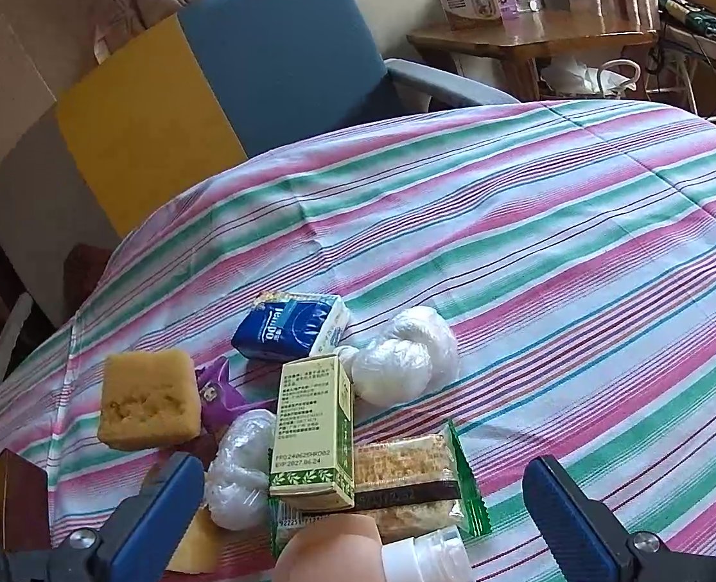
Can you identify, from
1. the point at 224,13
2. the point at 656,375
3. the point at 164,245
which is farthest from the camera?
the point at 224,13

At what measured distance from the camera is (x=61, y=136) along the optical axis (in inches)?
28.43

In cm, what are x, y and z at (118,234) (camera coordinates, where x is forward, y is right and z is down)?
(86.0, -60.1, -15.9)

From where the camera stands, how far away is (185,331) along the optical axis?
352mm

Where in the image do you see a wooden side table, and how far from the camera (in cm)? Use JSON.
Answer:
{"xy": [545, 36], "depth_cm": 66.1}

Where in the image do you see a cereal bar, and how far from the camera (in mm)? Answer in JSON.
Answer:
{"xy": [410, 483], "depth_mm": 169}

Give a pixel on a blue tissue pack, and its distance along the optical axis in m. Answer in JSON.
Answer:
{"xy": [290, 326], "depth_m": 0.269}

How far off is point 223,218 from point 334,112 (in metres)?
0.563

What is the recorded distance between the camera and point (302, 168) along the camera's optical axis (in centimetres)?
41.9

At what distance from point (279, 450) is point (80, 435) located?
278mm

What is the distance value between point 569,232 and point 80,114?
3.360ft

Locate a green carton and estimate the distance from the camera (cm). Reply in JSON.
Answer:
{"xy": [313, 432], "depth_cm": 16.8}

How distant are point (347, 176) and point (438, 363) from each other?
10.35 inches

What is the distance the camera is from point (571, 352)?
0.691 feet

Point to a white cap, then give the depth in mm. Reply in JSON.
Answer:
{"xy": [422, 573], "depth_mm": 126}

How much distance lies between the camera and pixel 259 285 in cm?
35.9

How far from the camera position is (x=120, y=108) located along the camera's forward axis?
2.407 feet

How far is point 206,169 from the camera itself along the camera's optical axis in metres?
0.842

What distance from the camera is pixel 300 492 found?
14.9 centimetres

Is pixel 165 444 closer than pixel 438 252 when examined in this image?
Yes

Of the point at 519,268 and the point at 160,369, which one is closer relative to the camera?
the point at 160,369

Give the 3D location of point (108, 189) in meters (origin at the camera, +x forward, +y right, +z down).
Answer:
(0.804, -0.604, -0.266)
